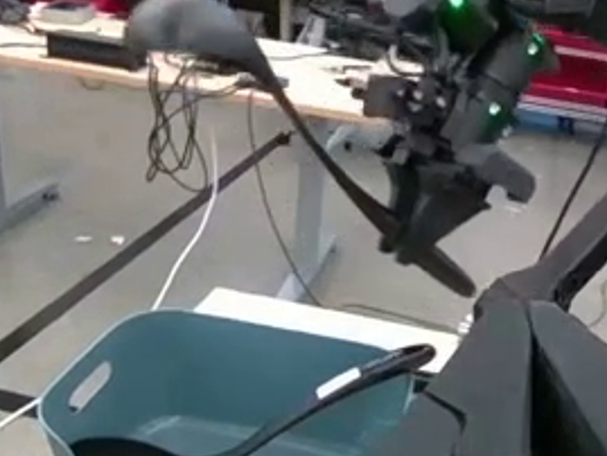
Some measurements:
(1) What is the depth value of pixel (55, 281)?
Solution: 273.9cm
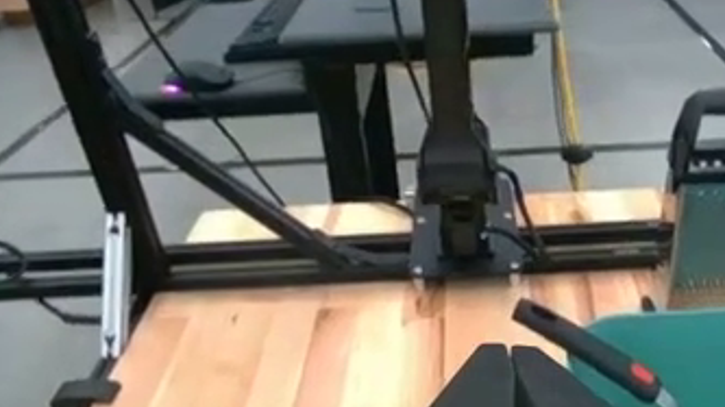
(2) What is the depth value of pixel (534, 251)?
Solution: 78.2cm
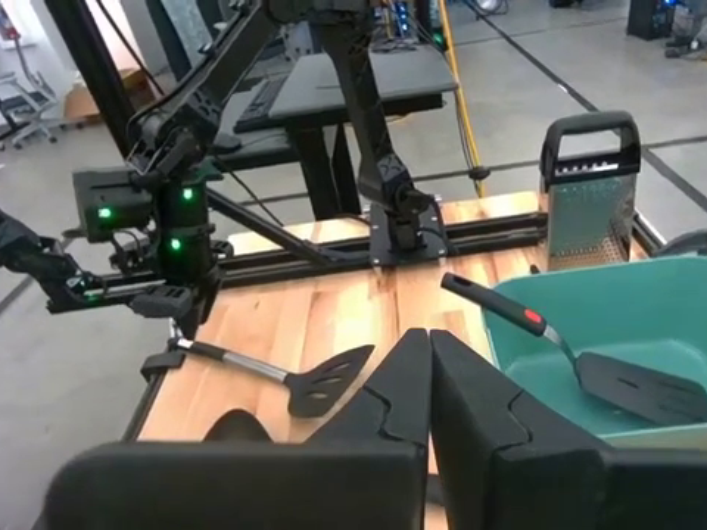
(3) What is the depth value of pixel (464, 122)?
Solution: 137.9cm
